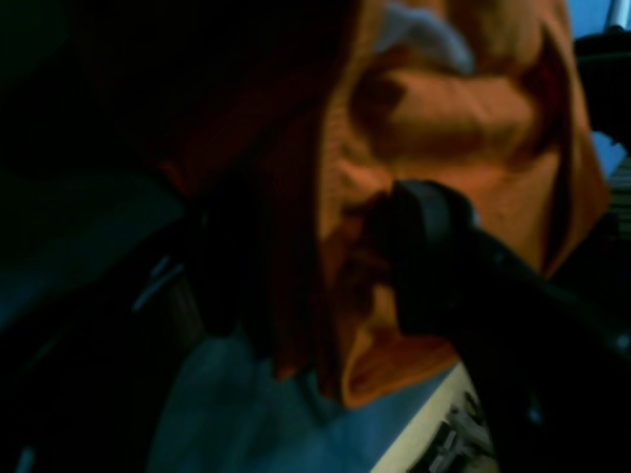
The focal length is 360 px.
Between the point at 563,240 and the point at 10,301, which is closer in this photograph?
the point at 10,301

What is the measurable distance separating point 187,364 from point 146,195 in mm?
55

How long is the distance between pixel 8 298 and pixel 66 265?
1.3 cm

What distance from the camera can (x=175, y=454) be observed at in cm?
11.6

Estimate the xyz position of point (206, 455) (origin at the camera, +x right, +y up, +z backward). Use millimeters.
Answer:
(-37, -75, -122)

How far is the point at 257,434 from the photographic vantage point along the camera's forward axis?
0.440ft

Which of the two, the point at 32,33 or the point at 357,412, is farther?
the point at 357,412

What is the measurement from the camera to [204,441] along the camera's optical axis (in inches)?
4.78

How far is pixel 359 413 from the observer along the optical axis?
0.546 feet

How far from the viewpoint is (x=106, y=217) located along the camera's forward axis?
0.10m

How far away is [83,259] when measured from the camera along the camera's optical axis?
0.308ft

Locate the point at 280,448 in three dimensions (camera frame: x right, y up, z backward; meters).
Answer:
(-0.013, -0.084, -0.141)

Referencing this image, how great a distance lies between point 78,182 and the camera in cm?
9.2

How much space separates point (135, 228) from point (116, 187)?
0.039ft

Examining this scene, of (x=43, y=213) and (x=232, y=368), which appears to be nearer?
(x=43, y=213)

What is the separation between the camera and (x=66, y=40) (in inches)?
3.44

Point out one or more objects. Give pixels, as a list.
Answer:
- t-shirt (469, 117)

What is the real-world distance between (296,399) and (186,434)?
0.141 ft
